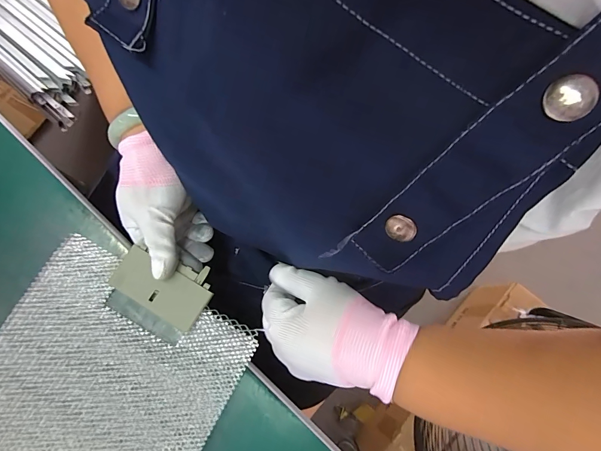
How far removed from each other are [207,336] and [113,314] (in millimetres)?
87

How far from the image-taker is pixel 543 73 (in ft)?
0.372

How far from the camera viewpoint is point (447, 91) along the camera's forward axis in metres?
0.133

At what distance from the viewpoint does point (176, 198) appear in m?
0.291

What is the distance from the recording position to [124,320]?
0.297m

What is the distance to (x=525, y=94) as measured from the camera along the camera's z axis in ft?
0.388

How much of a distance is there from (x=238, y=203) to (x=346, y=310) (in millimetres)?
113

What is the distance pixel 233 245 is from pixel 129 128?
0.462 feet

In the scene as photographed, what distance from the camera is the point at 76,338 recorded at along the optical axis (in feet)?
0.953

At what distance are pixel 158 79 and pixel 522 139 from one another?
0.172m

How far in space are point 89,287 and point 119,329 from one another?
4.8cm

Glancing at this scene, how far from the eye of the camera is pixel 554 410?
0.197m

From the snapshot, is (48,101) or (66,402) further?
(48,101)

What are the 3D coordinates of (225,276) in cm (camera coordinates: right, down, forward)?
(-8.0, 5.4, 35.9)

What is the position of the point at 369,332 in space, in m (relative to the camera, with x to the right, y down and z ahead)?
(0.049, 0.076, 0.241)

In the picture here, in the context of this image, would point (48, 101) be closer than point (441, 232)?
No

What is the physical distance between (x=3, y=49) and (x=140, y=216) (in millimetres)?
469

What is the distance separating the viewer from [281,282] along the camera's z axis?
296 millimetres

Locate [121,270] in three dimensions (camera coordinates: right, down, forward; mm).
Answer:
(-162, 41, 304)

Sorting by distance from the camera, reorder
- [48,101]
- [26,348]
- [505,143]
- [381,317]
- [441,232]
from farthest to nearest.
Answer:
[48,101], [26,348], [381,317], [441,232], [505,143]

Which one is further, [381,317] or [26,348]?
[26,348]

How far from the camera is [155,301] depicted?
0.969 ft

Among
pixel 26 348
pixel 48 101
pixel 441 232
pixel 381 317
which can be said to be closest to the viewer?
pixel 441 232
